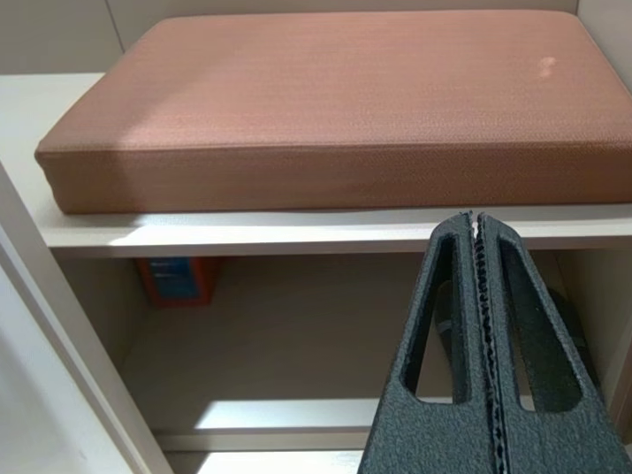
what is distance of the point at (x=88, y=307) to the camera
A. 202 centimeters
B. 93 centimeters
B. 93 centimeters
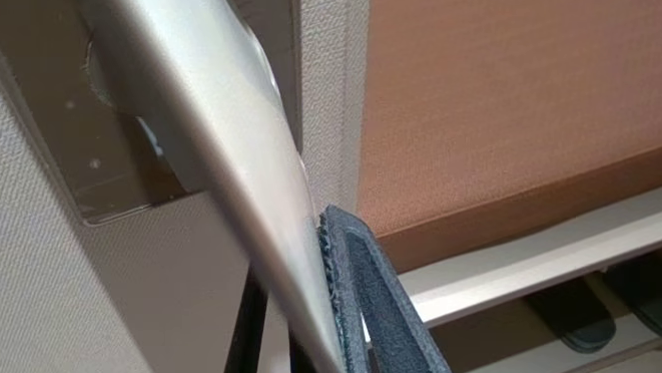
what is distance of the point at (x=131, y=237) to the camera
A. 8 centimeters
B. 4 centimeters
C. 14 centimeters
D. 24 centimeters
D. 24 centimeters
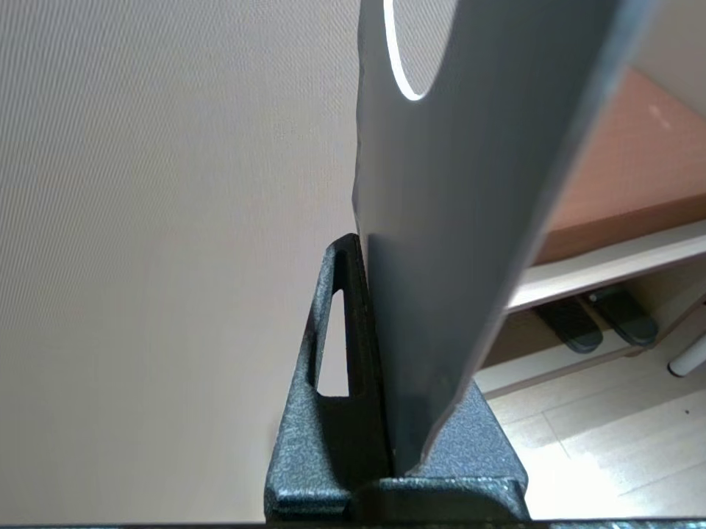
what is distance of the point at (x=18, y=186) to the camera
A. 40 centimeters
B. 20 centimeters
B. 20 centimeters
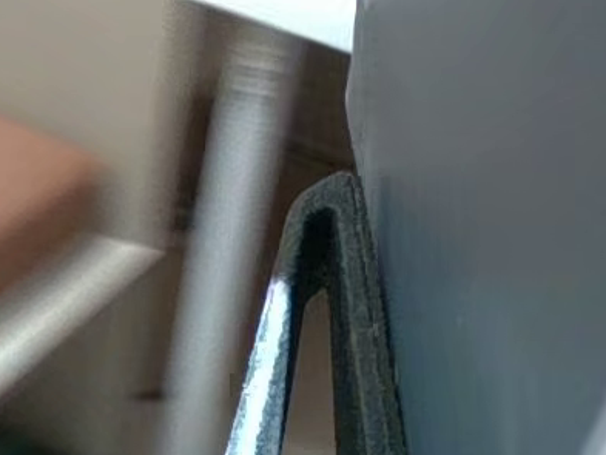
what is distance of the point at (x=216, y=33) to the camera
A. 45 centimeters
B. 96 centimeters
B. 96 centimeters
